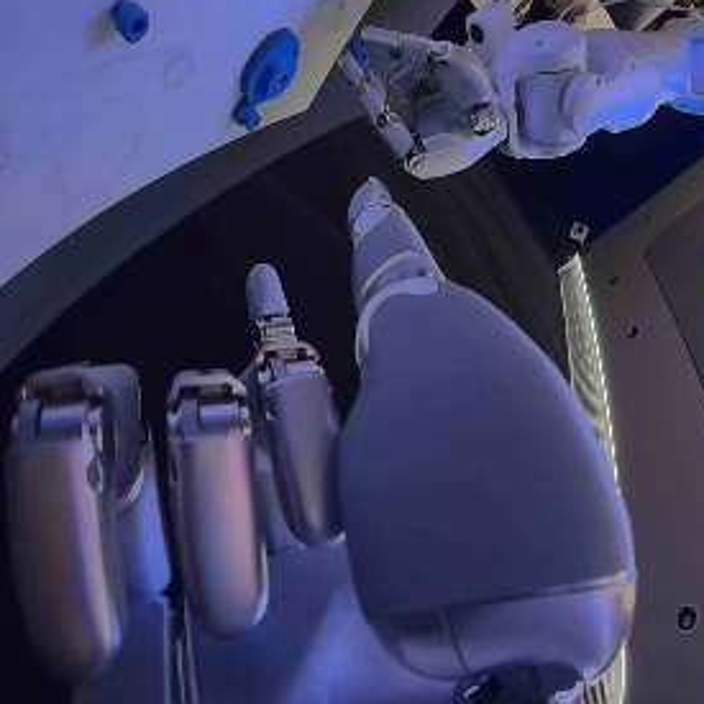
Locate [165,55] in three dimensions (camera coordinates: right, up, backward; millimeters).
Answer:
(-109, 136, -153)

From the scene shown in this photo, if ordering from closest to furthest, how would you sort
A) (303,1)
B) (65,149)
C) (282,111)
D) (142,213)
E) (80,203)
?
1. (65,149)
2. (80,203)
3. (303,1)
4. (142,213)
5. (282,111)

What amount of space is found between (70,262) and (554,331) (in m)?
2.632

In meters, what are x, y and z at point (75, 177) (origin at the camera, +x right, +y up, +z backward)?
(-0.164, 0.081, -0.155)

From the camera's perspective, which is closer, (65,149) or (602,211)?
(65,149)

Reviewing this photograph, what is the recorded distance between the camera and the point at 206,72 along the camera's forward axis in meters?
0.196

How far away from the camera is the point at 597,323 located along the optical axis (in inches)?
85.01

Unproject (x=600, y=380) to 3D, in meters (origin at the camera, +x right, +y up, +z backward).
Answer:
(1.656, -0.164, -1.949)

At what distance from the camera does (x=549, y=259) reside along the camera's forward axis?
2641 mm

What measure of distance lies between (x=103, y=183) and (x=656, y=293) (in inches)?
107.24

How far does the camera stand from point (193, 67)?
182 millimetres

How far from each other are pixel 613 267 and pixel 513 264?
1076 mm

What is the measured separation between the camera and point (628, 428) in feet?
5.274

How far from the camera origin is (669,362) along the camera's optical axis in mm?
1517

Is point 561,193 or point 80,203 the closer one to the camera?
point 80,203

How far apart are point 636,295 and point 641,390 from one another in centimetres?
63.1

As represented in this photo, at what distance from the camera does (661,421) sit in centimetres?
143.9

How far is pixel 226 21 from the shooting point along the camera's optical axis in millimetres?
173

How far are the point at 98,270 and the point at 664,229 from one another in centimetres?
305.7

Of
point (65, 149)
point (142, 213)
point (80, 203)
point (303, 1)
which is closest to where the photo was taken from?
point (65, 149)

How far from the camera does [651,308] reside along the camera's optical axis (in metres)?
1.760

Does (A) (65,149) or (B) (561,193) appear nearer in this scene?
(A) (65,149)

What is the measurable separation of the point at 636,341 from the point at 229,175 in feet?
8.059
